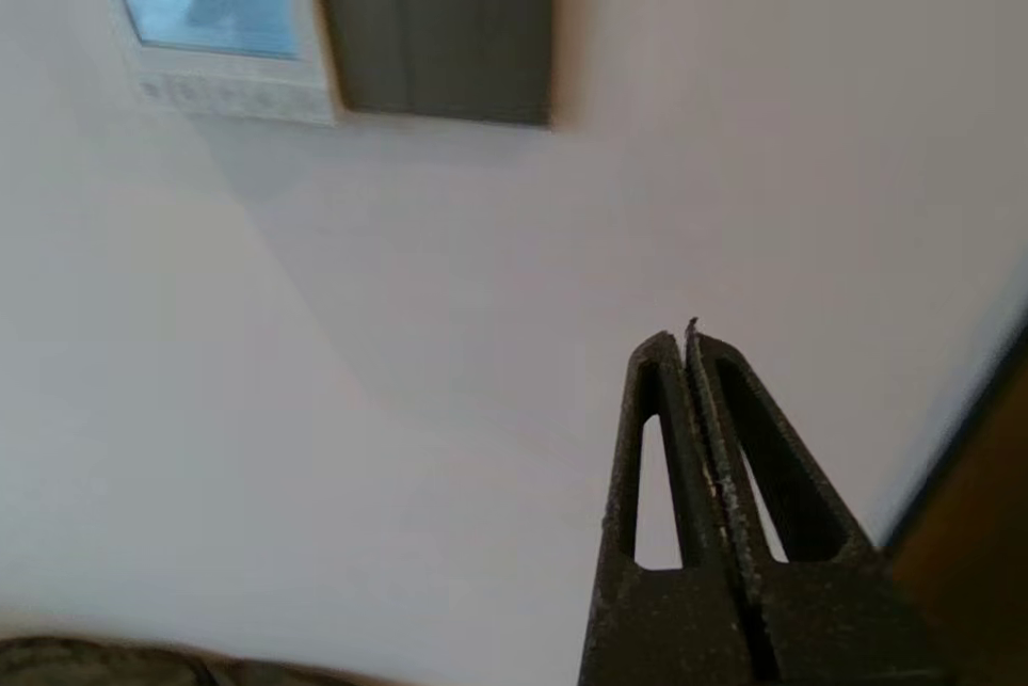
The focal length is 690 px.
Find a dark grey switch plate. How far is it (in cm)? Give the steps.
Position in the image: (436, 57)
Opposite edges: (335, 62), (551, 62)
Size in pixels = 551 − 335 = 216 px
Actual size ≈ 9.6 cm
Depth = focal length × actual size / size in pixels = 690 × 9.6 / 216 = 30.7 cm
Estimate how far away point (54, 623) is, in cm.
71.9
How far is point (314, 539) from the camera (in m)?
0.56
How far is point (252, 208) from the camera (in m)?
0.36
